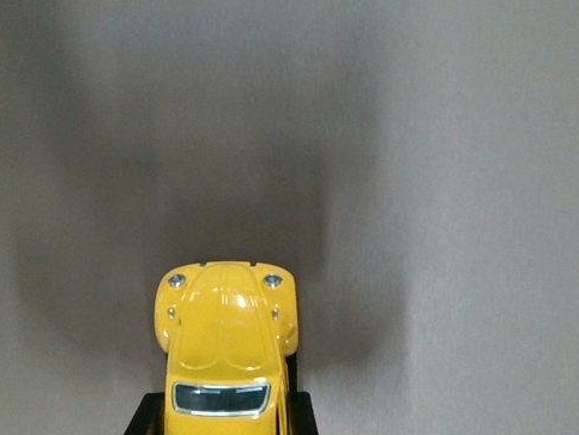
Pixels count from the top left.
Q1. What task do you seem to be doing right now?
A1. You seem to be grasping or handling a toy car with your gripper.

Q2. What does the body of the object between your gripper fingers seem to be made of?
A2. It seems to be made of glossy painted metal or hard plastic.

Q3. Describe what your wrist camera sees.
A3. A small yellow toy car with rounded fenders and silver headlights is at the bottom of the view, with dark gripper fingers on either side of it. The rest of the view is a plain grey surface with soft, overlapping shadows.

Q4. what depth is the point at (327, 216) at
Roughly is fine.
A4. Looks like 6 inches.

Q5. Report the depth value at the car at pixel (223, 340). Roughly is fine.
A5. Somewhere near 5 inches.

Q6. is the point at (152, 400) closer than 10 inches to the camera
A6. Yes.

